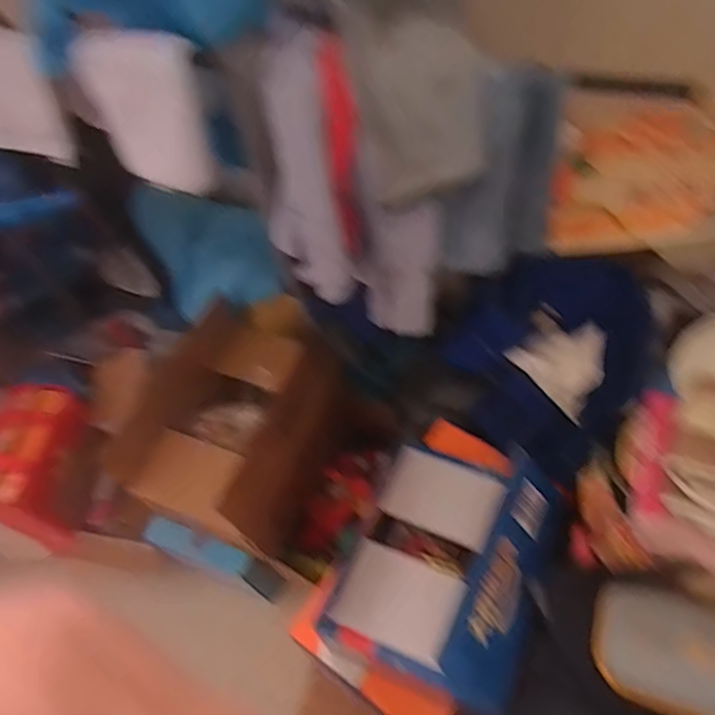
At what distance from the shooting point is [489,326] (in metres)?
0.996

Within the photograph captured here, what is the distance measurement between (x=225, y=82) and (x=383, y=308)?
1.296 ft

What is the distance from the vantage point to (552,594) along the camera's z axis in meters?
0.690

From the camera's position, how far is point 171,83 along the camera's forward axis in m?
0.891

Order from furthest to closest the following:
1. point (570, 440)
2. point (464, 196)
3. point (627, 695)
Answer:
point (570, 440), point (464, 196), point (627, 695)

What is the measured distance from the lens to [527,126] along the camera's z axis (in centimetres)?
67.0

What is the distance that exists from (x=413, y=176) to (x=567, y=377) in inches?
15.91

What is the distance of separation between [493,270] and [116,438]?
3.185 feet

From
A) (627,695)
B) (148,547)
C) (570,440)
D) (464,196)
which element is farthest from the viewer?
(148,547)

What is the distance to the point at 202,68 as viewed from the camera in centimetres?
81.9

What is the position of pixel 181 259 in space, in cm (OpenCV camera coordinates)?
(-39.8, -22.3, 132.5)

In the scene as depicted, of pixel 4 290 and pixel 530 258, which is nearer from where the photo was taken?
pixel 530 258

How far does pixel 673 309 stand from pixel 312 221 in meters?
0.580

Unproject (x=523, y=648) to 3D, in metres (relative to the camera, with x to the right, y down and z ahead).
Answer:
(0.202, 0.352, 0.692)

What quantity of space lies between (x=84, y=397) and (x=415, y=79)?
1057mm

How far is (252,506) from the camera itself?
1.182 meters

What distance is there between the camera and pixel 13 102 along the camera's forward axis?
93.8 cm

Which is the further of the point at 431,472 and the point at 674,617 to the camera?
the point at 431,472

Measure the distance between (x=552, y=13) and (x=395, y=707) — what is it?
959mm

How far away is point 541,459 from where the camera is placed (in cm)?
94.1

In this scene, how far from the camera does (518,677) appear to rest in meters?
0.685

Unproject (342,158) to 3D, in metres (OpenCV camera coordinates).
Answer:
(-0.020, -0.264, 0.765)

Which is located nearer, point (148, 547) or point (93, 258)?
point (148, 547)
